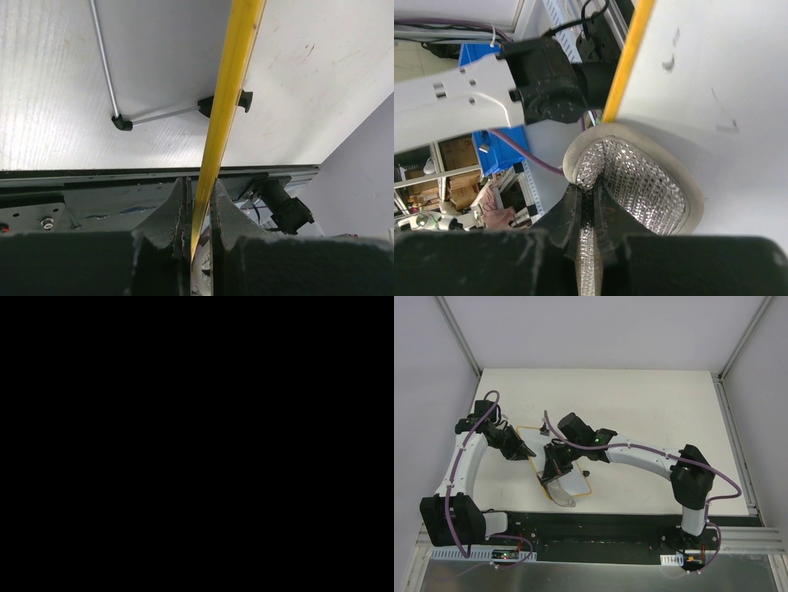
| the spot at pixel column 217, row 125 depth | 8.5 cm |
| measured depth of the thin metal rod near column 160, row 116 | 30.2 cm |
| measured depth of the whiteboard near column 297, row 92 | 42.4 cm |
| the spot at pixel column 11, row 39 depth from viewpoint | 18.0 cm |
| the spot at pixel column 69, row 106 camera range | 23.8 cm |
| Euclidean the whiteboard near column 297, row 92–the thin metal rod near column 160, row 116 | 24.2 cm |
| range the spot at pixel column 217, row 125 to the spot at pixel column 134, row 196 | 33.9 cm |
